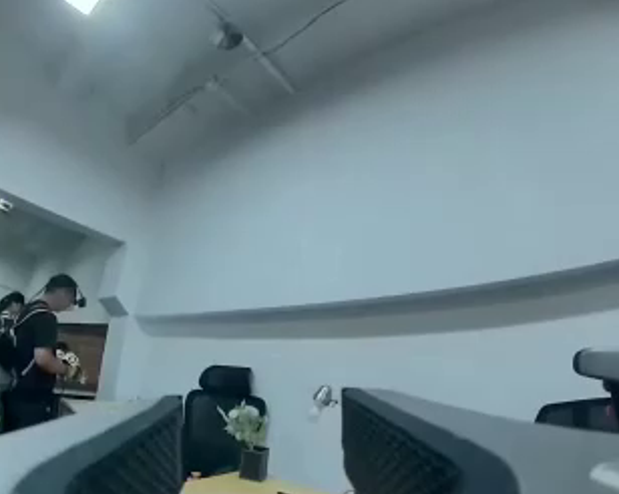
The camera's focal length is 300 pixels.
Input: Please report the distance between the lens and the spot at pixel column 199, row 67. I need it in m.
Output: Along the camera's viewing axis, the spot at pixel column 199, row 67 is 2.044 m out.
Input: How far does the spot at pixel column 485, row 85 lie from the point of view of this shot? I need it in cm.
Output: The spot at pixel column 485, row 85 is at a depth of 139.3 cm.
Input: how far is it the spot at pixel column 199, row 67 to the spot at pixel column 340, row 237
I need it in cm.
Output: Straight-line distance, the spot at pixel column 199, row 67 to the spot at pixel column 340, row 237: 174.1 cm.
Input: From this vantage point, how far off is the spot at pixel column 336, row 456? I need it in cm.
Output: Along the camera's viewing axis, the spot at pixel column 336, row 456 is 127.5 cm out.
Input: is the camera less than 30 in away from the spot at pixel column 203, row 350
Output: No.
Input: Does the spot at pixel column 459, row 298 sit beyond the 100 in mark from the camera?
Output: No.
